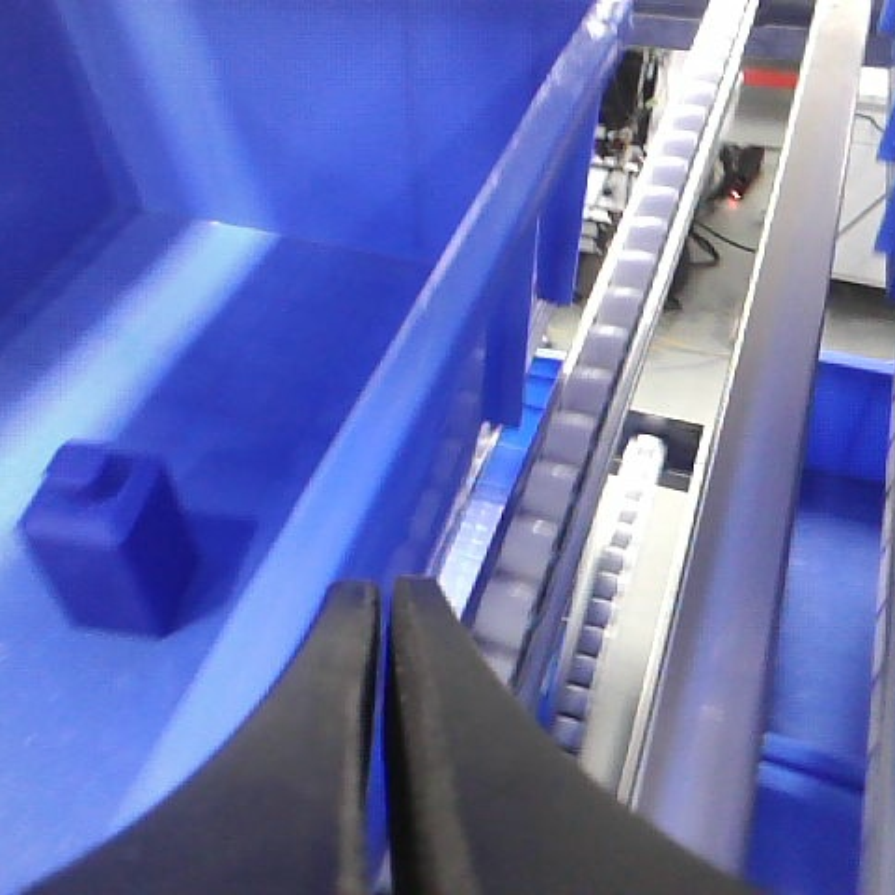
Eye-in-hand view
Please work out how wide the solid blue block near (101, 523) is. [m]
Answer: 0.072 meters
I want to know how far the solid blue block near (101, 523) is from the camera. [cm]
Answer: 34.1 centimeters
